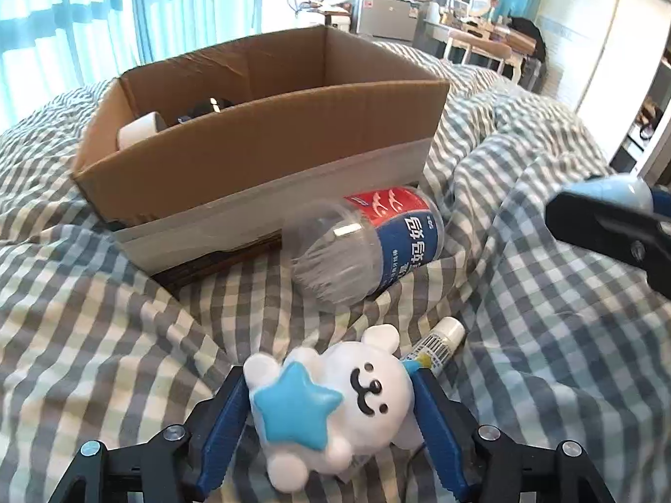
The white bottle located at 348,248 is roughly 6 cm across.
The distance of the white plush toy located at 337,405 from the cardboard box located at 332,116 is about 13 cm.
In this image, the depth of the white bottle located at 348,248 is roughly 16 cm.
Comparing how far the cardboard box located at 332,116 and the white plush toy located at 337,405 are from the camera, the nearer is the white plush toy.
